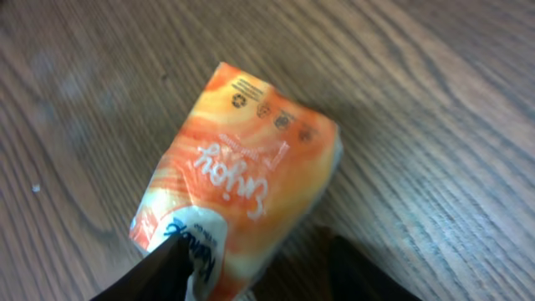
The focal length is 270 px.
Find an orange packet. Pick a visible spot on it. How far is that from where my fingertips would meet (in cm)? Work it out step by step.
Where the fingertips would meet: at (264, 248), depth ≈ 9.5 cm
Orange packet: at (249, 160), depth ≈ 8.9 cm
Ahead = object depth - fingertip depth = 8.9 - 9.5 = -0.6 cm
Right of the fingertips ≈ -0.5 cm
Down from the fingertips ≈ -3.1 cm
Straight-line distance = sqrt(ahead^2 + right^2 + down^2) = sqrt((-0.6)^2 + (-0.5)^2 + (-3.1)^2) = 3.2 cm
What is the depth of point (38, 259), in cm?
14.3
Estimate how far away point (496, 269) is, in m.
0.09
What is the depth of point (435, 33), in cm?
10.7
